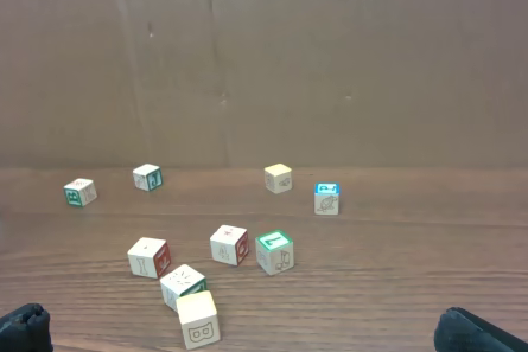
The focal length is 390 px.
Along the gripper's pointing direction, how far is the fingertip plane from the pale yellow cube at (197, 309), in inches? A rough figure will do. Format: JSON Answer: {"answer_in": 7}
